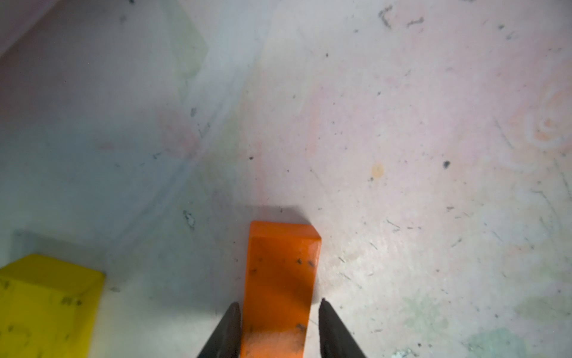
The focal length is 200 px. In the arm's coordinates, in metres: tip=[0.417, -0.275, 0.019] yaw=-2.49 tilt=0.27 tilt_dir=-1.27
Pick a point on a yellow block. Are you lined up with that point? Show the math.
Yellow block: at (50, 291)
Spot straight below the gripper: (280, 304)
Offset right in the picture ≈ -0.088 m
Offset up in the picture ≈ 0.020 m
Picture right, in the arm's axes = (cos(yaw), sin(yaw)) = (cos(-2.49), sin(-2.49)) = (-0.795, -0.606)
Picture up, in the arm's axes = (-sin(yaw), cos(yaw)) = (0.606, -0.795)
Move = offset right × picture right + offset up × picture up = -0.088 × (-0.795, -0.606) + 0.020 × (0.606, -0.795) = (0.082, 0.037) m
New position = tip + move = (0.417, -0.275) + (0.082, 0.037) = (0.499, -0.238) m
Distance to move = √(0.082² + 0.037²) = 0.090 m
Lined up (within 0.02 m)? 0.090 ≥ 0.02, so no
